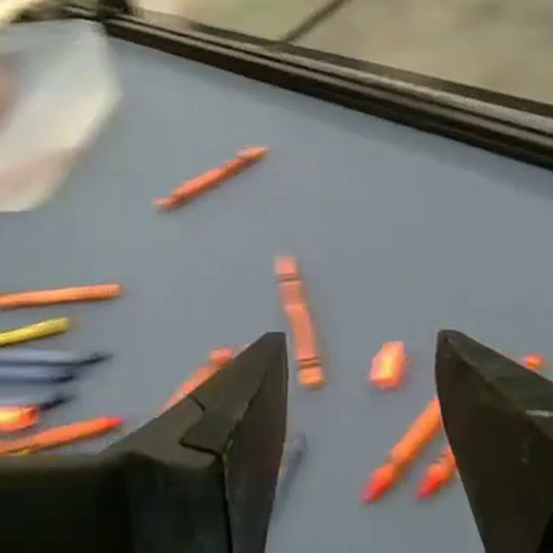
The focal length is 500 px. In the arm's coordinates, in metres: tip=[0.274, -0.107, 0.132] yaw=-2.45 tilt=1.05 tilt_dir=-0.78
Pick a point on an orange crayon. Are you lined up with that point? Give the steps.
Orange crayon: at (432, 481)
Where the gripper would land if lowered straight down: (398, 520)
Offset right in the image ≈ 0.017 m
Offset up in the image ≈ 0.014 m
Image right, in the arm's axes = (cos(yaw), sin(yaw)) = (cos(-2.45), sin(-2.45)) = (-0.770, -0.638)
Image up, in the arm's axes = (-sin(yaw), cos(yaw)) = (0.638, -0.770)
Move = offset right * image right + offset up * image up = 0.017 * (-0.770, -0.638) + 0.014 * (0.638, -0.770) = (-0.004, -0.022) m
Target = tip + move = (0.274, -0.107) + (-0.004, -0.022) = (0.270, -0.129) m
Length of the move = sqrt((-0.004)^2 + (-0.022)^2) = 0.022 m
Lined up (within 0.02 m)? 0.022 >= 0.02, so no
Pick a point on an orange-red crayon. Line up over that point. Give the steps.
Orange-red crayon: at (251, 154)
Where the gripper would land if lowered straight down: (398, 520)
Offset right in the image ≈ -0.085 m
Offset up in the image ≈ 0.264 m
Image right, in the arm's axes = (cos(yaw), sin(yaw)) = (cos(-2.45), sin(-2.45)) = (-0.770, -0.638)
Image up, in the arm's axes = (-sin(yaw), cos(yaw)) = (0.638, -0.770)
Move = offset right * image right + offset up * image up = -0.085 * (-0.770, -0.638) + 0.264 * (0.638, -0.770) = (0.234, -0.149) m
Target = tip + move = (0.274, -0.107) + (0.234, -0.149) = (0.508, -0.256) m
Length of the move = sqrt(0.234^2 + (-0.149)^2) = 0.277 m
Lined up to begin with (within 0.02 m)? 0.277 >= 0.02, so no
